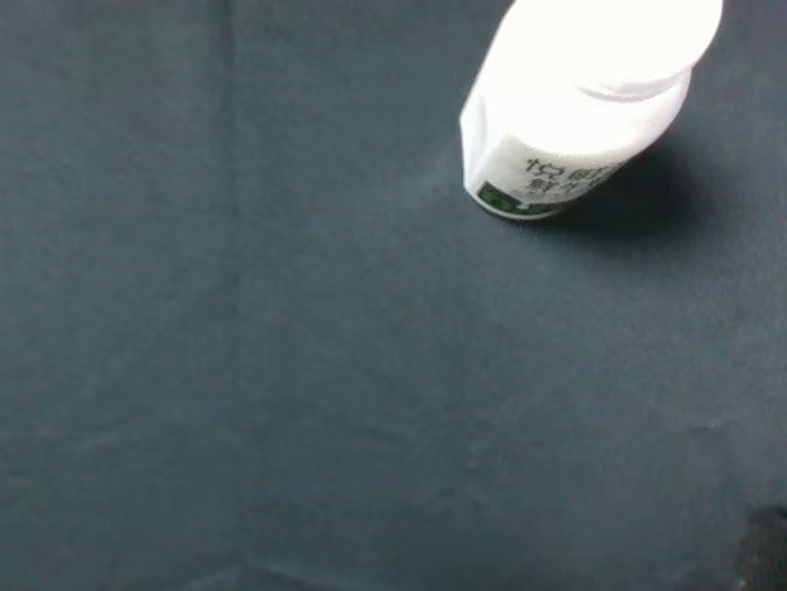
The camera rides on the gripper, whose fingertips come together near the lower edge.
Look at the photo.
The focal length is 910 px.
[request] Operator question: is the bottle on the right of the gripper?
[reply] yes
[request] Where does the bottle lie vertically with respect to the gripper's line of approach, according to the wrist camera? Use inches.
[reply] up: 2.0 in
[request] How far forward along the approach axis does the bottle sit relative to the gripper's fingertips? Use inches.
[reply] 5.8 in
